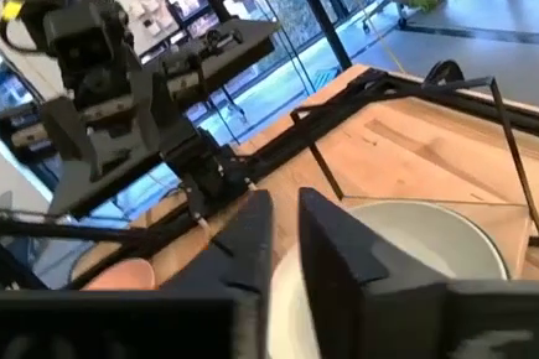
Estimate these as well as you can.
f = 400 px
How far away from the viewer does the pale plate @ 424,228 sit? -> 0.357 m
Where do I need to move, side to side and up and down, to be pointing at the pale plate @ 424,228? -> 0.148 m right; 0.146 m down
